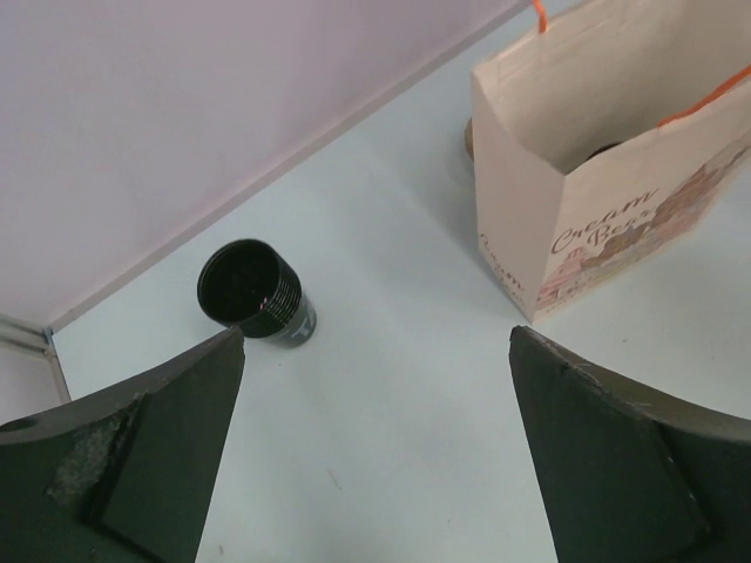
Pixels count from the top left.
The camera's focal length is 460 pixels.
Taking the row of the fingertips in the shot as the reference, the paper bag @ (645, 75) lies above it.
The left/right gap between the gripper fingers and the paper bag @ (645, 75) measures 249 millimeters to the right.
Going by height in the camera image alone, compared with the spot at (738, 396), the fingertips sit higher.
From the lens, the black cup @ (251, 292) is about 501 millimeters away.
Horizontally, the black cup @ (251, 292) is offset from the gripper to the left.
